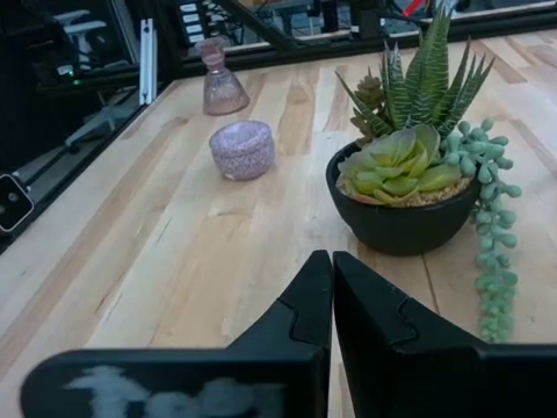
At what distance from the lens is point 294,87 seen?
56.5 centimetres

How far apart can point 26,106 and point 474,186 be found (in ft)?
9.38

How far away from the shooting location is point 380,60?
1.937ft

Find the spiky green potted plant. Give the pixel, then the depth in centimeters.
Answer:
[411,174], 21.5 centimeters

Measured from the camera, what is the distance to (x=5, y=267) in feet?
1.10

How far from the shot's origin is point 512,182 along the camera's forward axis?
0.30 m

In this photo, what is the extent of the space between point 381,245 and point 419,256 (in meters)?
0.03

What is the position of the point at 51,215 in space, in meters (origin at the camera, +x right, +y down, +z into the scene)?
(-0.228, 0.006, 0.394)

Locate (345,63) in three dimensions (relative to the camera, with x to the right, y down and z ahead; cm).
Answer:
(11.0, -23.8, 61.2)

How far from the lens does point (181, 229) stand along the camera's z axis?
335 millimetres

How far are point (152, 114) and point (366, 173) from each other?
0.45 meters

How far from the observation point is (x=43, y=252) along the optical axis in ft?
1.13

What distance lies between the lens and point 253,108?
526 mm

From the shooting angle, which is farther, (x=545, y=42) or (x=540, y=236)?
(x=545, y=42)

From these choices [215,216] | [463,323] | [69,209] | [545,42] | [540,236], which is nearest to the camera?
[463,323]

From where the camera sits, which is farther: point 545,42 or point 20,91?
point 20,91

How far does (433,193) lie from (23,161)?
2801 mm

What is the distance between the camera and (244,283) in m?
0.27
